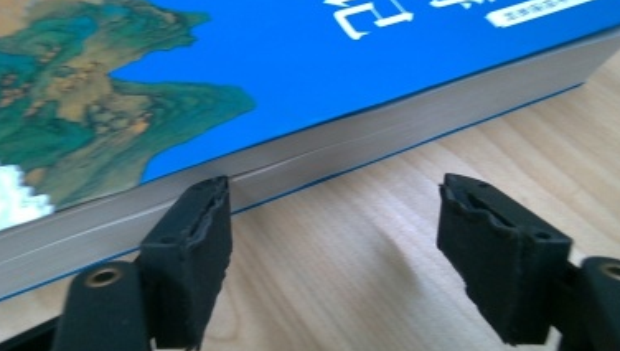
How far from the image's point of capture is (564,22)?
0.122 metres

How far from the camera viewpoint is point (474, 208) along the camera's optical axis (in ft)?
0.259

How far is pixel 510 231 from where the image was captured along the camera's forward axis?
0.067 meters

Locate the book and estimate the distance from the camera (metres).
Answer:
(286, 50), 0.107 metres

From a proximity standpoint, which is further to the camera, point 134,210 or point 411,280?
point 411,280

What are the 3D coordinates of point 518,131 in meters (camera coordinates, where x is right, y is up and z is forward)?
(0.084, 0.018, 0.144)

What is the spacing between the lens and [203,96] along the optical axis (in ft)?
0.321

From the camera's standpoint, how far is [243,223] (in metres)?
0.120

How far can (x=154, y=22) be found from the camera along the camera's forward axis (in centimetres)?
10.9

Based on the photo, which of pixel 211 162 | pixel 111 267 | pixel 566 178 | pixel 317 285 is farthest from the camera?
pixel 566 178

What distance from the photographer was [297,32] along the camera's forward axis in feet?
0.363

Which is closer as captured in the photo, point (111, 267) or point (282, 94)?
point (111, 267)

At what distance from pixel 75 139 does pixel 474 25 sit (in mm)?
124

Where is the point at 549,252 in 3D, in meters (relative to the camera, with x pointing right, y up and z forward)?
(0.042, -0.014, 0.063)

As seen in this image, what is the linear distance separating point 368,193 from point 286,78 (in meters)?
0.051

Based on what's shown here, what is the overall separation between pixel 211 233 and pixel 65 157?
0.046 meters

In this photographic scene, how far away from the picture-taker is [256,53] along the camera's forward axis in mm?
106

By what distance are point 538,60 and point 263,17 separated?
9.1cm
